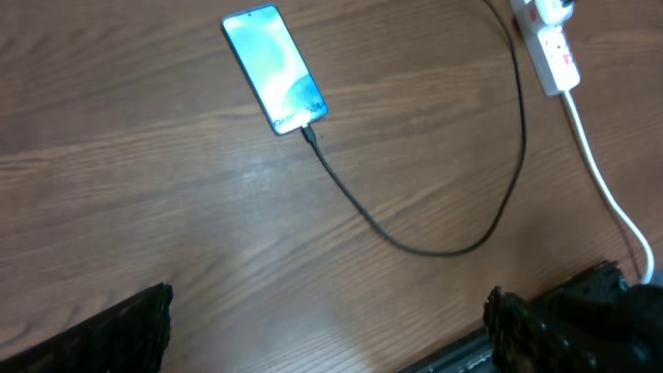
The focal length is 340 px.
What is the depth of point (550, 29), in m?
0.540
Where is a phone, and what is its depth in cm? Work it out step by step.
Position in the image: (286, 91)
Opposite edges: (249, 79), (299, 53)
Size in pixels = √((299 − 249)² + (79 − 53)²) = 56 px
True size ≈ 7.3 cm
Depth = focal length × true size ÷ size in pixels = 340 × 7.3 ÷ 56 = 44.3 cm
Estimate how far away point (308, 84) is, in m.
0.424
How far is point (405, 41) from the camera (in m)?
0.488
